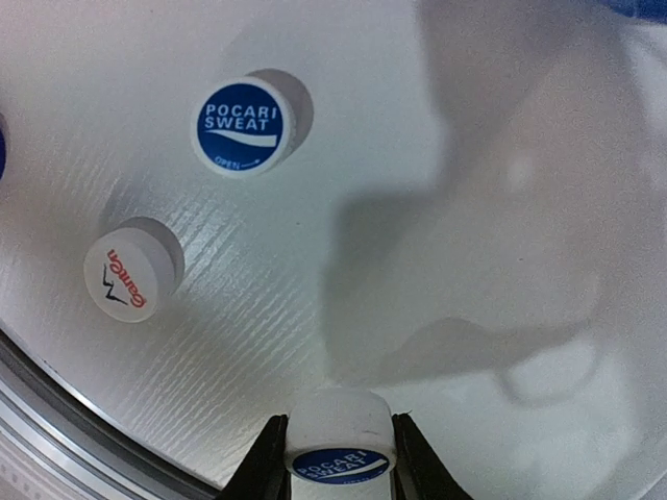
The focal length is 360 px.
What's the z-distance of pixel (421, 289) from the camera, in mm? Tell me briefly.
124 mm from the camera.
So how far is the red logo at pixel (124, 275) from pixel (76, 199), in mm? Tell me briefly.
Close to 37 mm.
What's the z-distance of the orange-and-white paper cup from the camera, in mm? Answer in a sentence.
I'd need a view that shows the orange-and-white paper cup, and this one doesn't.
